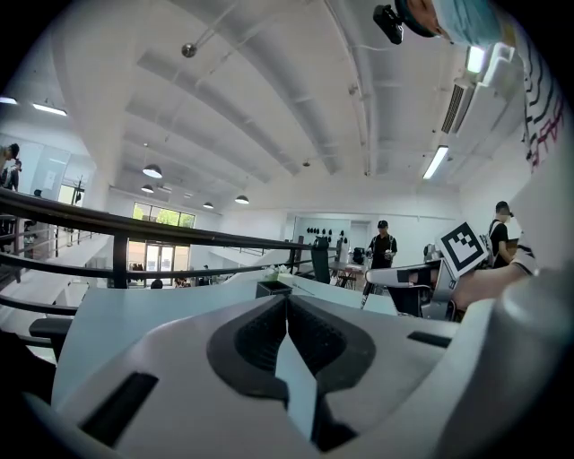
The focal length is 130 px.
Of pixel (344, 115) and pixel (375, 154), which is a longer way from the camera? Tell me briefly. Answer: It would be pixel (375, 154).
What is the true 3D distance from pixel (174, 194) to pixel (224, 111)? Report lengths in feet. No need to be exact. Tell me briefly. Answer: Close to 14 ft.
I want to know how far pixel (174, 194) is from the camera. Report lengths in feet. No need to be exact. Tell me briefly. Answer: Close to 16 ft.
Does pixel (339, 173) or pixel (267, 106) sit farther from the camera? Tell me briefly. Answer: pixel (339, 173)
Estimate how far from the lens pixel (275, 259) is. Report lengths in feet. No need to be exact. Tell me briefly. Answer: I'd estimate 11 ft.
